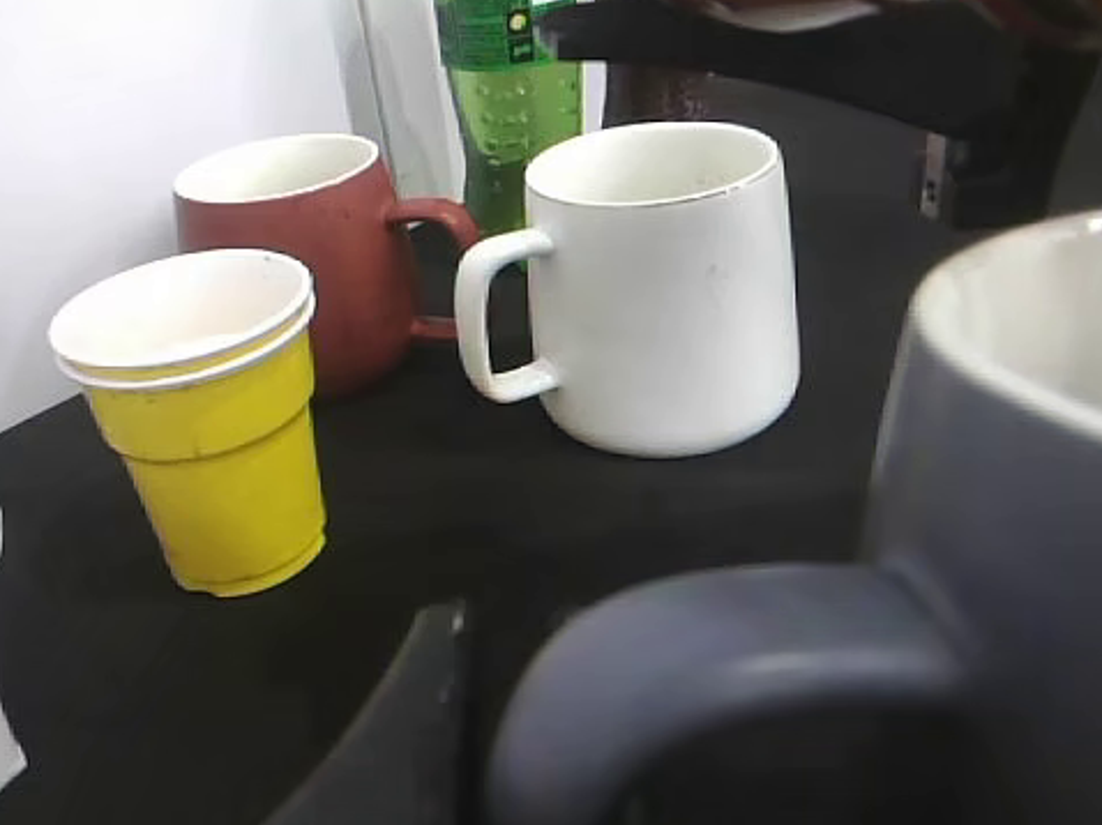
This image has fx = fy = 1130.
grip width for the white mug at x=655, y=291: 10.9 cm
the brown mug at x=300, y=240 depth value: 39.4 cm
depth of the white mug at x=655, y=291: 33.3 cm
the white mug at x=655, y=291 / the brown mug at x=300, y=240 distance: 13.2 cm
